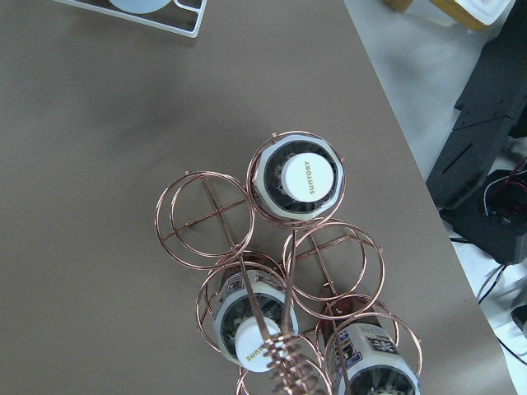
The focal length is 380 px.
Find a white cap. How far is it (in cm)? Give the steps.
Pixel: (306, 173)
Endpoints: (281, 177), (333, 177)
Apparent span = 333 - 281 = 52 px
True span: about 3.6 cm
Depth = focal length * true span / apparent span = 380 * 3.6 / 52 = 26.3 cm
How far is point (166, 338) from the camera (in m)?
0.453
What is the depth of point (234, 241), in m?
0.449
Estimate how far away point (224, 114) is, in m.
0.443
